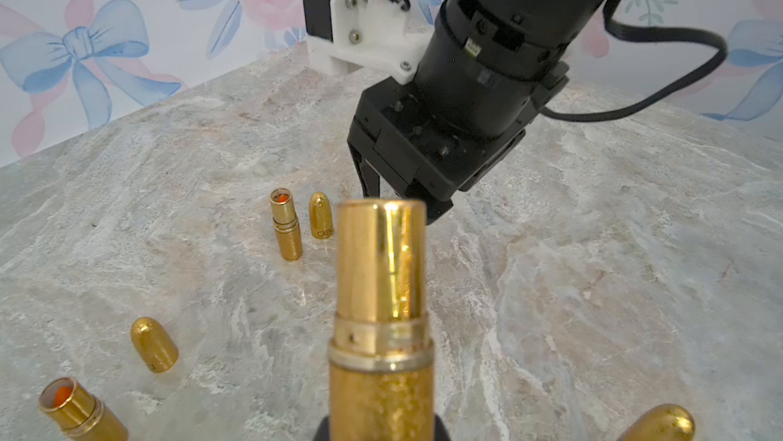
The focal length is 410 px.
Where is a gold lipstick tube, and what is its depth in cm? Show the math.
Location: (380, 346)
Endpoints: (330, 377), (433, 376)
Span in the image = √((433 − 330)² + (377 − 376)²) = 103 px
Actual span ≈ 1.8 cm
Depth = focal length × actual span ÷ span in the image = 410 × 1.8 ÷ 103 = 7.2 cm
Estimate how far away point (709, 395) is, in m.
0.258
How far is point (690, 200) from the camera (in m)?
0.384
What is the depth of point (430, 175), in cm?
19.4
